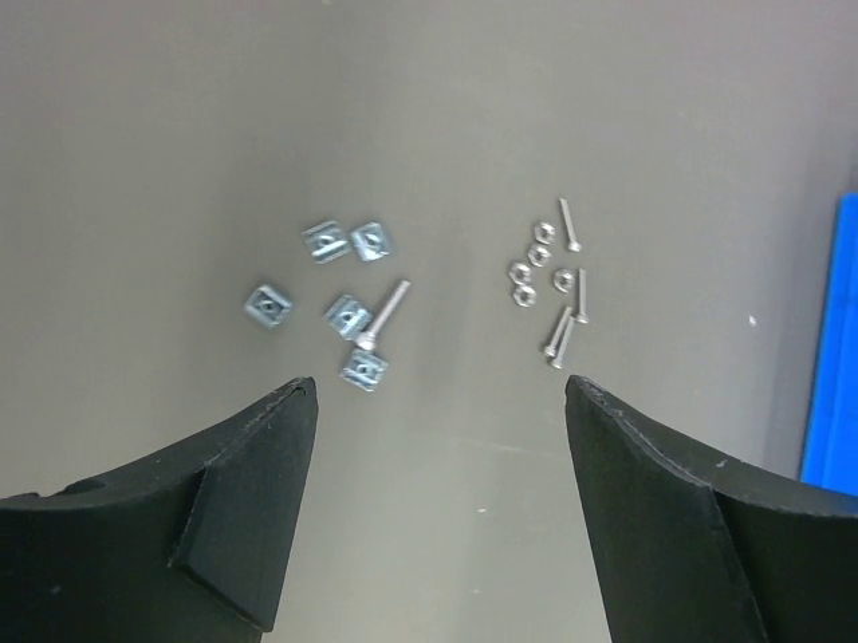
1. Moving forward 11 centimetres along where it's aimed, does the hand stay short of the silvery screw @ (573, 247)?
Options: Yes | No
Yes
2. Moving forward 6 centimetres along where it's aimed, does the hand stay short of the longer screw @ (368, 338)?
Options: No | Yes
Yes
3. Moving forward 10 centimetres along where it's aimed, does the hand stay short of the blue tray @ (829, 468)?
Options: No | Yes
No
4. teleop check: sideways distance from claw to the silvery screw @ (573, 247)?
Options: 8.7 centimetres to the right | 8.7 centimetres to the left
8.7 centimetres to the right
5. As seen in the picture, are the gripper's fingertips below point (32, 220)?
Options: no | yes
yes
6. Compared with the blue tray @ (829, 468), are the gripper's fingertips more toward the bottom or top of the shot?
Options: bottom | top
top
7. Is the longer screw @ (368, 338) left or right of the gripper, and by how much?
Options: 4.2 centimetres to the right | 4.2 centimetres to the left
4.2 centimetres to the left
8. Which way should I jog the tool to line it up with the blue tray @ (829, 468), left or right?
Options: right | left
right
